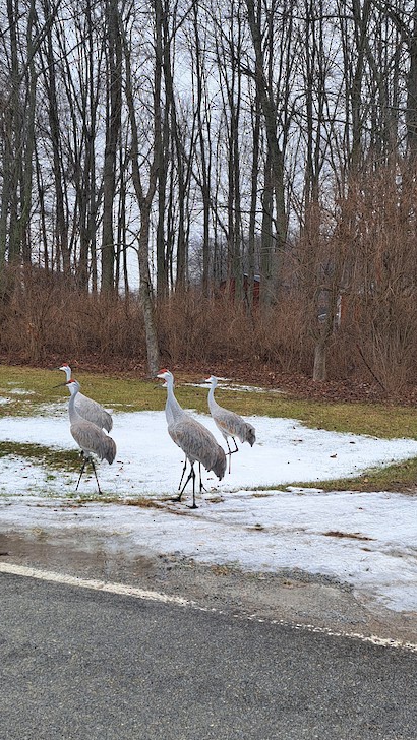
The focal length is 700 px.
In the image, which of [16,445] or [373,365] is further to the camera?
[373,365]

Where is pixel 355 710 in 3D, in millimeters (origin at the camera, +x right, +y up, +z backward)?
(676, -1565, -3250)

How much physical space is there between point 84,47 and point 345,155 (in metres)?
18.9

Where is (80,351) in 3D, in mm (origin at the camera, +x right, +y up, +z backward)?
(-4302, 639, -23389)

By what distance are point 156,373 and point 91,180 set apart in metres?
19.8

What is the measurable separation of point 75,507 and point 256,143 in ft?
84.6

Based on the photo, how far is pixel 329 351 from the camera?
1833 centimetres

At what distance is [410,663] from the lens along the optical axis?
371cm

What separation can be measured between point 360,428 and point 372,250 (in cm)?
493

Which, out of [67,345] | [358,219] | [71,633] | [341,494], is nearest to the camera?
[71,633]

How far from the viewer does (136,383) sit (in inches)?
734

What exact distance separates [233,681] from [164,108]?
1079 inches

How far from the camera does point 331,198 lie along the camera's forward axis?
641 inches

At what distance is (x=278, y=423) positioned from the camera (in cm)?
1297

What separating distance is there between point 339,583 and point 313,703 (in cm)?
156

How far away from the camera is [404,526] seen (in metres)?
6.23

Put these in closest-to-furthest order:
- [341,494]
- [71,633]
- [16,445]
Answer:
[71,633], [341,494], [16,445]

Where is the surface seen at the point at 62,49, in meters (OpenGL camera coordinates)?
(-7.31, 16.08, -34.50)

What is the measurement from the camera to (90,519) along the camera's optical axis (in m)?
6.21

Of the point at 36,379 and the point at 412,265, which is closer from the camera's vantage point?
the point at 412,265

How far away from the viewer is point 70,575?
480 cm

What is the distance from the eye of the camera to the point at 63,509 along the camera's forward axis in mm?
6622
